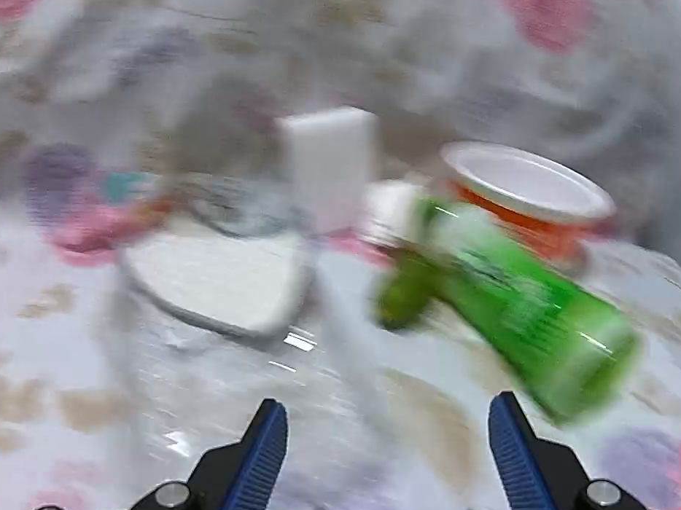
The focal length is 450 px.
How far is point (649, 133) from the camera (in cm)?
42.2
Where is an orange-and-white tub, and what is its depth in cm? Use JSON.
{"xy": [533, 209], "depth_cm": 31.5}
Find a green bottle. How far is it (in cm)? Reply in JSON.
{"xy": [525, 304], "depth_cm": 24.4}
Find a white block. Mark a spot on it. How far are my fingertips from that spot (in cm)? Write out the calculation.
Where the fingertips would meet: pixel (385, 416), depth ≈ 13.1 cm
White block: pixel (332, 167), depth ≈ 34.5 cm
Ahead = object depth − fingertip depth = 34.5 − 13.1 = 21.4 cm
Right of the fingertips ≈ -4.3 cm
Down from the fingertips ≈ -13.9 cm
Straight-line distance = √(ahead² + right² + down²) = √(21.4² + (-4.3)² + (-13.9)²) = 25.9 cm
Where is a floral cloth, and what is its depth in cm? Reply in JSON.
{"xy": [22, 382], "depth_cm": 20.3}
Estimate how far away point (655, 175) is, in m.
0.455
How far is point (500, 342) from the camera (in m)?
0.261
